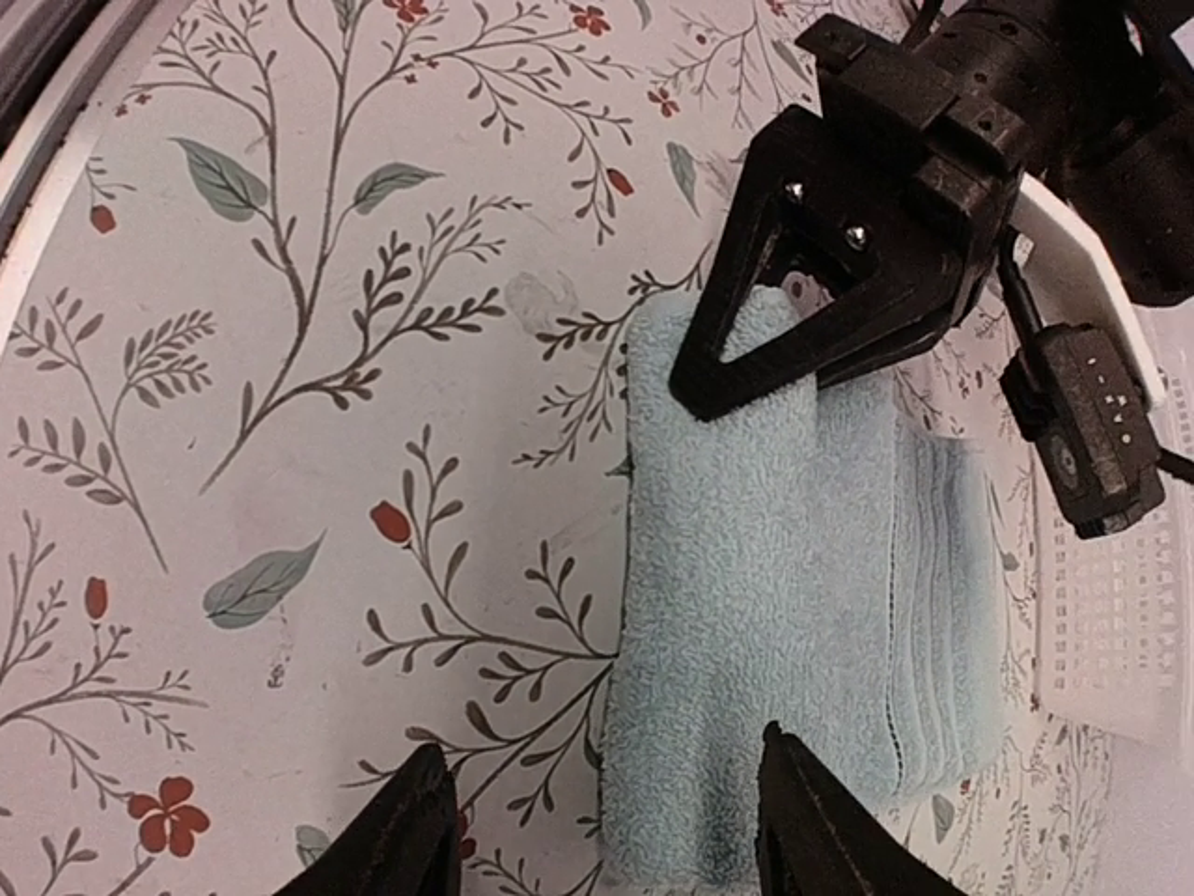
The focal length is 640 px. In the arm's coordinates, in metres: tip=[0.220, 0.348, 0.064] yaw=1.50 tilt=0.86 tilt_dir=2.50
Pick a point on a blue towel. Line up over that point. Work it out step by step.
Blue towel: at (810, 574)
Where the gripper would land: (482, 717)
Error right in the picture ≈ 0.072 m
Error up in the picture ≈ 0.032 m
Picture right, in the arm's axes = (cos(yaw), sin(yaw)) = (cos(1.50), sin(1.50)) = (0.071, 0.997)
Picture up, in the arm's axes = (-sin(yaw), cos(yaw)) = (-0.997, 0.071)
Move = error right × picture right + error up × picture up = 0.072 × (0.071, 0.997) + 0.032 × (-0.997, 0.071) = (-0.027, 0.074) m
Target = tip + move = (0.220, 0.348) + (-0.027, 0.074) = (0.193, 0.422) m
Distance to move = √((-0.027)² + 0.074²) = 0.079 m
Lined up already (within 0.02 m)? 0.079 ≥ 0.02, so no
